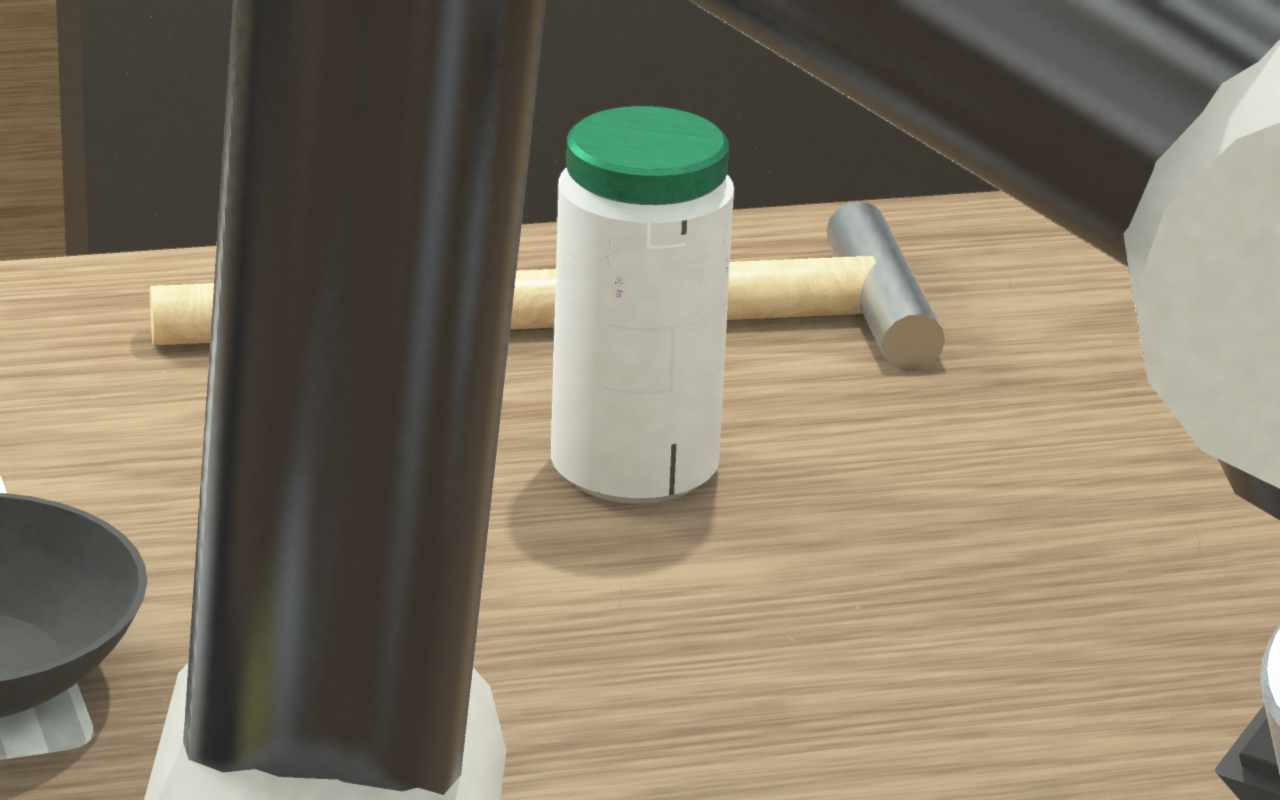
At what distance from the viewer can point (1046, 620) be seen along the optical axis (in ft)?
4.609

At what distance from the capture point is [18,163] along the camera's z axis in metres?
3.231

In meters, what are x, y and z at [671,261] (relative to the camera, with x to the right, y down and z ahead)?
(0.012, -0.052, 1.416)

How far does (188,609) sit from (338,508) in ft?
1.488

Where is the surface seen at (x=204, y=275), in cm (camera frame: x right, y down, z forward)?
(-18.8, -5.4, 163.2)

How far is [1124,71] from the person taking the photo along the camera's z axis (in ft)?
2.781

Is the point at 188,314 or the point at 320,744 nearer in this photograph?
the point at 320,744

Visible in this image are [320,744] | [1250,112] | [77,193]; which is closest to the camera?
[1250,112]

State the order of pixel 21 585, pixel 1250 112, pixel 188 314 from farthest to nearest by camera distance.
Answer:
pixel 188 314, pixel 21 585, pixel 1250 112

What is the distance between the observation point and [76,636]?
4.433 ft

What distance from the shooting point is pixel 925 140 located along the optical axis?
87.8 centimetres

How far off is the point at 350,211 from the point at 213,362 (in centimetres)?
7.3

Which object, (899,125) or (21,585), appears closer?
(899,125)

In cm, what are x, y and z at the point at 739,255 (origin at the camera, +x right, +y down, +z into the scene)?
(4.4, -6.4, 166.9)

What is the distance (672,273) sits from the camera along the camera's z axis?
1.419m

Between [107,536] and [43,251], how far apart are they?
5.758 feet

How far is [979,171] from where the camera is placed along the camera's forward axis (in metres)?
0.878

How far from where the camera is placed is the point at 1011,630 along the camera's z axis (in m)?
1.398

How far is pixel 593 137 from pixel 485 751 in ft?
1.379

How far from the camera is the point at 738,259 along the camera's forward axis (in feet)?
5.464

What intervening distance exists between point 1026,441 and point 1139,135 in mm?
682

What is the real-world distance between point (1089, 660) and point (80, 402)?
1.399 ft

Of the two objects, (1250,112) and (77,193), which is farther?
(77,193)
